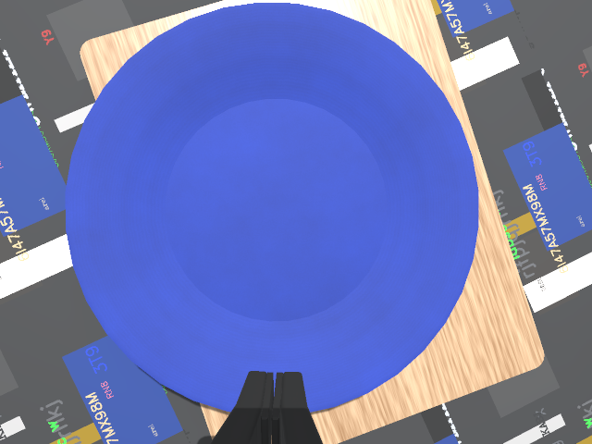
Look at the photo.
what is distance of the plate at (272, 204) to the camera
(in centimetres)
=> about 29.4 cm
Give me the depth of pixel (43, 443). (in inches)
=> about 11.3 in
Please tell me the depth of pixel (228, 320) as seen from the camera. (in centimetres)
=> about 29.0 cm
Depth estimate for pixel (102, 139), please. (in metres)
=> about 0.270 m
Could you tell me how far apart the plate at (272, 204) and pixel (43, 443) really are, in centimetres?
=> about 21.1 cm
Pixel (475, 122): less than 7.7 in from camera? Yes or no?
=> no
